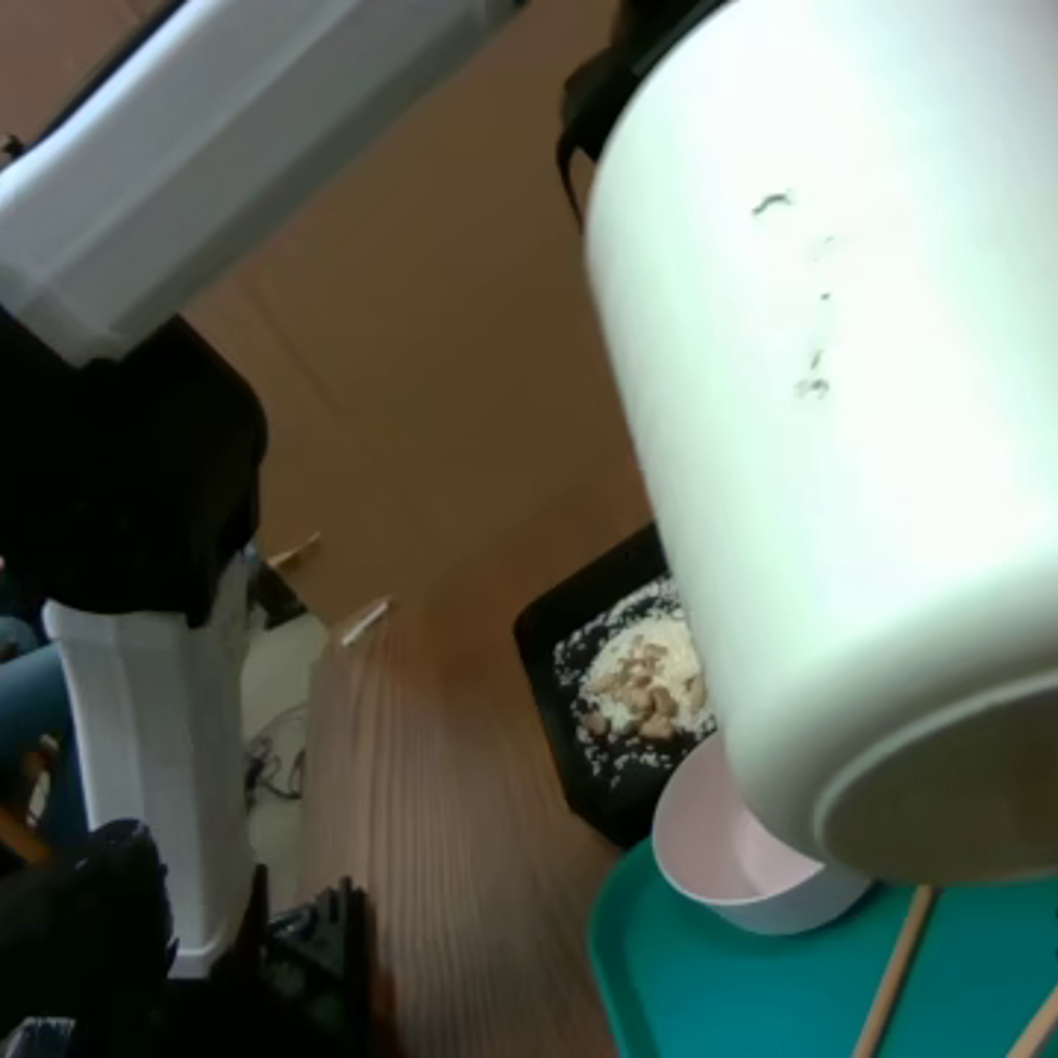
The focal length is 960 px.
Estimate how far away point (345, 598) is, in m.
1.03
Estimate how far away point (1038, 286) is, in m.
0.09
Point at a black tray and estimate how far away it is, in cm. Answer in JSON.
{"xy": [615, 806], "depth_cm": 58.3}
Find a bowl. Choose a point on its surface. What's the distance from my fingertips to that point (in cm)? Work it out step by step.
Where the fingertips would meet: at (615, 875), depth ≈ 9.5 cm
Bowl: at (695, 853), depth ≈ 48.3 cm
Ahead = object depth - fingertip depth = 48.3 - 9.5 = 38.8 cm
Right of the fingertips ≈ 4.0 cm
Down from the fingertips ≈ 13.2 cm
Distance = √(ahead² + right² + down²) = √(38.8² + 4.0² + 13.2²) = 41.2 cm
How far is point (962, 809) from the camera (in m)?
0.10
